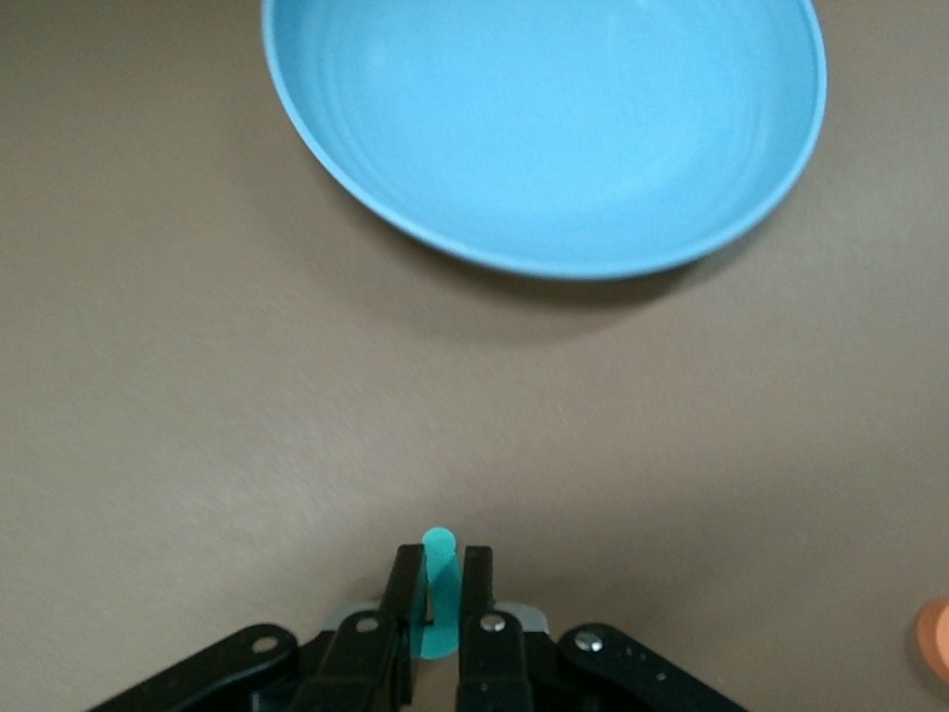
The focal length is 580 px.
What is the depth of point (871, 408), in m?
0.201
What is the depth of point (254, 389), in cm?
18.1
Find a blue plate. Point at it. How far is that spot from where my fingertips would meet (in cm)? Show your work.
Where the fingertips would meet: at (443, 579), depth ≈ 16.4 cm
Blue plate: at (549, 120), depth ≈ 21.8 cm
Forward = object depth − fingertip depth = 21.8 − 16.4 = 5.4 cm
Right of the fingertips ≈ 3.7 cm
Down from the fingertips ≈ -15.4 cm
Straight-line distance = √(forward² + right² + down²) = √(5.4² + 3.7² + (-15.4)²) = 16.7 cm
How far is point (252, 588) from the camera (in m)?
0.165
